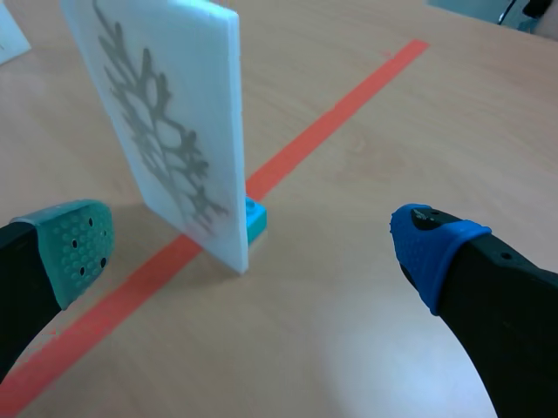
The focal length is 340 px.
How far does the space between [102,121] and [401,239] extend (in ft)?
0.94

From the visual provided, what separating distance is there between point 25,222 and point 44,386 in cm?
13.5

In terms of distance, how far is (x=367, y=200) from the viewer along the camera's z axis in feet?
0.78

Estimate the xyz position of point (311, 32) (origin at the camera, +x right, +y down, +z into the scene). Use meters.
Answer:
(0.031, -0.199, 0.386)

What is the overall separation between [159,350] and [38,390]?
60mm

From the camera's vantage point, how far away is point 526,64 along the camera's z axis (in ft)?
1.11

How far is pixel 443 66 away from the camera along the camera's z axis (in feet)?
1.11

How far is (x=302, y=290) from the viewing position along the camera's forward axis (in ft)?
0.66

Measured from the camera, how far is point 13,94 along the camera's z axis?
0.32m

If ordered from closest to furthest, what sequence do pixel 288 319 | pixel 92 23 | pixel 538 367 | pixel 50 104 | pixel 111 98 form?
pixel 538 367, pixel 92 23, pixel 111 98, pixel 288 319, pixel 50 104

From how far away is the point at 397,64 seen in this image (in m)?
0.34

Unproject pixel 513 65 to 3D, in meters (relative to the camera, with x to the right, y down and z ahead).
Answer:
(0.229, -0.142, 0.338)

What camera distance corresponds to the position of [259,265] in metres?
0.21

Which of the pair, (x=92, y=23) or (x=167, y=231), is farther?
(x=167, y=231)

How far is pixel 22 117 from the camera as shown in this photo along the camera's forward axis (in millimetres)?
302

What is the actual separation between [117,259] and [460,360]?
0.675 ft

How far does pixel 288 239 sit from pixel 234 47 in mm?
140

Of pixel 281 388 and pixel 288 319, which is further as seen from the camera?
pixel 288 319

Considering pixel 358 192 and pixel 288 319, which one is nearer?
pixel 288 319

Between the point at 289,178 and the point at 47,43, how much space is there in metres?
0.34

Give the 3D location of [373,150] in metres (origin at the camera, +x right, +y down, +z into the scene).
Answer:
(0.070, -0.045, 0.269)

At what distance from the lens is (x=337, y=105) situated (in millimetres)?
304

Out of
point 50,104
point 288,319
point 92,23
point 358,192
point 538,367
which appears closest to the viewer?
point 538,367
